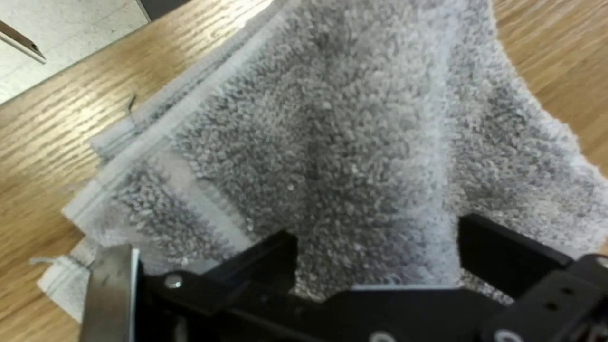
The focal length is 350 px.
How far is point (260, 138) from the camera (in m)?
0.131
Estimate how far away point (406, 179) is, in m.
0.112
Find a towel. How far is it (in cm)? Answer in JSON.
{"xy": [371, 119], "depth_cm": 11.4}
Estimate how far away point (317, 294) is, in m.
0.126
